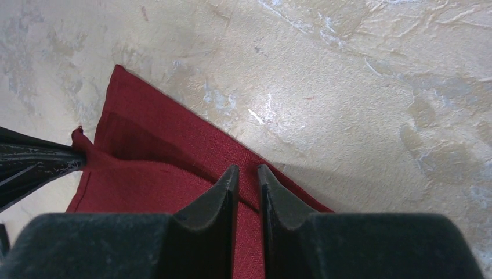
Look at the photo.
Query: The cloth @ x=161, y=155 — how far ahead of the fingertips along the approach axis? (Unit: centimeters)
Result: 3.3 cm
Query: does the gripper need to shift left to line up with the cloth
(Y/N)
Result: Y
